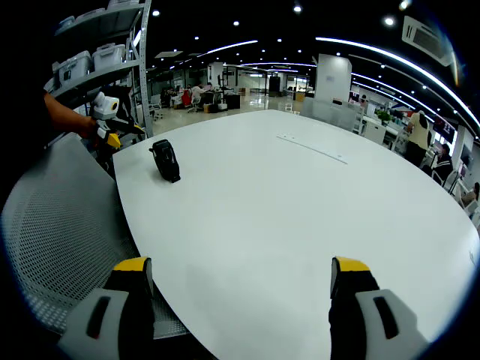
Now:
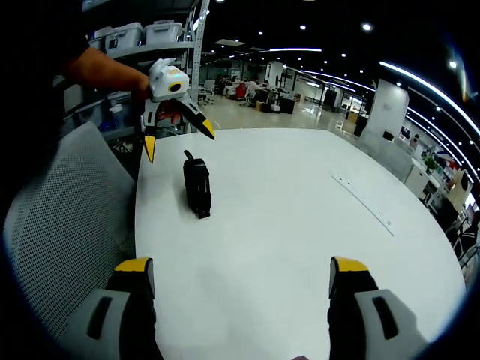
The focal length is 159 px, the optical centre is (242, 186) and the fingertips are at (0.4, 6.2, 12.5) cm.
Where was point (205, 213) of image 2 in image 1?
[177, 178]
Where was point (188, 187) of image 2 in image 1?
[159, 160]
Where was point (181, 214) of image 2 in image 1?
[156, 184]
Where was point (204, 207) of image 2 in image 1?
[174, 173]
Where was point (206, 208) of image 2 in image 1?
[176, 173]
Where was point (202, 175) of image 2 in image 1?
[167, 148]
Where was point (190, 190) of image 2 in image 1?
[160, 162]
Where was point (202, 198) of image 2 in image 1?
[171, 166]
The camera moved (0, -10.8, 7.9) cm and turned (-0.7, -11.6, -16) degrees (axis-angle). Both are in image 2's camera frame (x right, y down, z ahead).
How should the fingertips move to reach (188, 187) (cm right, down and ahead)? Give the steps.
Match in image 1: (159, 160)
Lens distortion: too large to triangulate
Depth ≈ 28.2 cm
Right of the camera ≈ -10.0 cm
Down from the camera ≈ 0.3 cm
Offset = (right, down, depth) - fingertips = (-10.0, 0.3, 28.2) - (0.4, 6.2, 12.5) = (-10.4, -5.9, 15.7) cm
Between the fingers? no
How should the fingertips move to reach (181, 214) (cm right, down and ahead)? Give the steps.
Match in image 1: (156, 184)
Lens distortion: too large to triangulate
Depth ≈ 29.4 cm
Right of the camera ≈ -12.2 cm
Down from the camera ≈ 5.7 cm
Offset = (right, down, depth) - fingertips = (-12.2, 5.7, 29.4) - (0.4, 6.2, 12.5) = (-12.6, -0.5, 16.9) cm
Between the fingers? no
